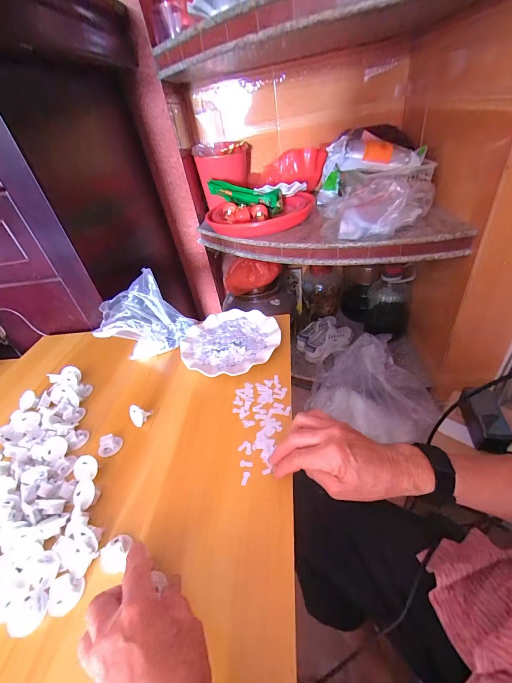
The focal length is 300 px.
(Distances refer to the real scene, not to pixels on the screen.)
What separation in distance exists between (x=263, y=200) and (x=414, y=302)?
687mm

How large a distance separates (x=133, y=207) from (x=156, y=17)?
1.647ft

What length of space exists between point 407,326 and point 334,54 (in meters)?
0.927

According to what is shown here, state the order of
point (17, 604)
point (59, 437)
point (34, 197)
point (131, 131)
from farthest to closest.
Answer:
point (131, 131)
point (34, 197)
point (59, 437)
point (17, 604)

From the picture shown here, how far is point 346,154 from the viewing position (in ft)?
2.666

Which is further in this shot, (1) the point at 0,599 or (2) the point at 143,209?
(2) the point at 143,209

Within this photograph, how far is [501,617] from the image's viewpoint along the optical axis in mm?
303

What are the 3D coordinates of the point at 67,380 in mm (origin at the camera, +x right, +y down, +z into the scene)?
(-339, 70, 533)

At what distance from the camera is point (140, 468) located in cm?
40.1

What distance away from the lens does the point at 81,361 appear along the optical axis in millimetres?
571

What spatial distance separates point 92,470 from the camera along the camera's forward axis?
384mm

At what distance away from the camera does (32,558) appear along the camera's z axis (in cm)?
31.4

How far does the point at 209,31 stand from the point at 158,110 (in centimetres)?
29.3

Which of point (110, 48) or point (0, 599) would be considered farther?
point (110, 48)

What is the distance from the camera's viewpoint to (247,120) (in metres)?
1.202

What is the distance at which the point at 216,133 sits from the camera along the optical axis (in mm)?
1125

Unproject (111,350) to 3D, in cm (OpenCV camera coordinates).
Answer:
(-28.5, 1.8, 58.6)

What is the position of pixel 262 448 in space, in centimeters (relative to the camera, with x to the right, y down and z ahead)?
(0.8, 14.1, 39.0)

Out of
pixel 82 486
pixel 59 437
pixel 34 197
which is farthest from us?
pixel 34 197

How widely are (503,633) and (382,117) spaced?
1.504 metres

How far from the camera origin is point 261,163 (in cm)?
118.3

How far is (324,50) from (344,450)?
1120mm

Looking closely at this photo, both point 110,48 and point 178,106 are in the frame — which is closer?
point 110,48
